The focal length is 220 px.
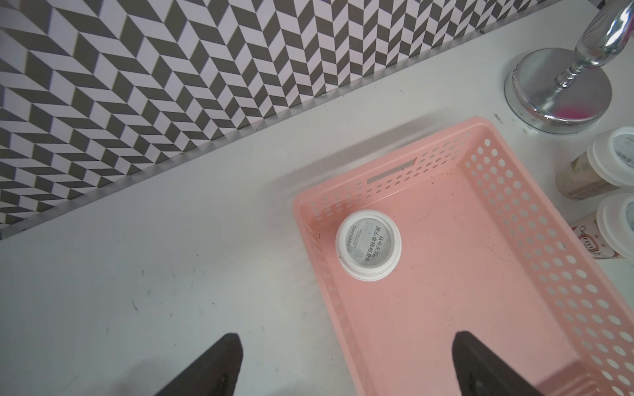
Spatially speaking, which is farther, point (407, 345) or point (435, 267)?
point (435, 267)

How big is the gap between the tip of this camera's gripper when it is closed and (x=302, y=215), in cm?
17.0

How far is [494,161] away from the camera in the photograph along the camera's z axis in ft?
0.929

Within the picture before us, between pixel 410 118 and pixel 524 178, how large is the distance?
19.0 centimetres

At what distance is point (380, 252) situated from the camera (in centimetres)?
23.7

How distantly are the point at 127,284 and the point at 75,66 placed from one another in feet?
0.852

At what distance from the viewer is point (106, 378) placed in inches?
11.06

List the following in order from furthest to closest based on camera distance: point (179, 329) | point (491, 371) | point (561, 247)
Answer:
point (179, 329)
point (561, 247)
point (491, 371)

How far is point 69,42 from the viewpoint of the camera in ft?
0.758

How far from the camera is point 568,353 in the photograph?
0.259m

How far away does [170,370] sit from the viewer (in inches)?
11.00

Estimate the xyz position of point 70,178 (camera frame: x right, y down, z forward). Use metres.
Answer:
(-0.414, -0.047, 0.348)

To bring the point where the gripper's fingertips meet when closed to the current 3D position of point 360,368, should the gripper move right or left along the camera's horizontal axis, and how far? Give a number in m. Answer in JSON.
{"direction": "right", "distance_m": 0.026}

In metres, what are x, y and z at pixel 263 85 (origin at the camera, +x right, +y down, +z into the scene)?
(-0.112, -0.185, 0.350)

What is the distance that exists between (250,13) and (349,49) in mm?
155

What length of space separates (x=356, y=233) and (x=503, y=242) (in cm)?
21.5

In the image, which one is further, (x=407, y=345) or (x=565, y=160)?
(x=565, y=160)

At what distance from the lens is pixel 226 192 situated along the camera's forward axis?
0.354 m

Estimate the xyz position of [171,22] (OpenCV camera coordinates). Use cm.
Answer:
(-18.2, -19.7, 24.9)

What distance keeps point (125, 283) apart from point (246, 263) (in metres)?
0.177

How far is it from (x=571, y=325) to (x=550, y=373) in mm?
57

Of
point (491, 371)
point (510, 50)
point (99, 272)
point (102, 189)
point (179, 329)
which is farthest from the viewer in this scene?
point (510, 50)

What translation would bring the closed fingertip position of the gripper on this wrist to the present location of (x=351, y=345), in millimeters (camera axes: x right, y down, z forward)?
(17, 79, 132)

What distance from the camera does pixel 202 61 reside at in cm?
29.2

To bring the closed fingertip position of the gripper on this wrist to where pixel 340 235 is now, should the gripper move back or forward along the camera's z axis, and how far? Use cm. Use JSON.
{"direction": "forward", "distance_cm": 14.6}

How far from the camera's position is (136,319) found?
0.301 m
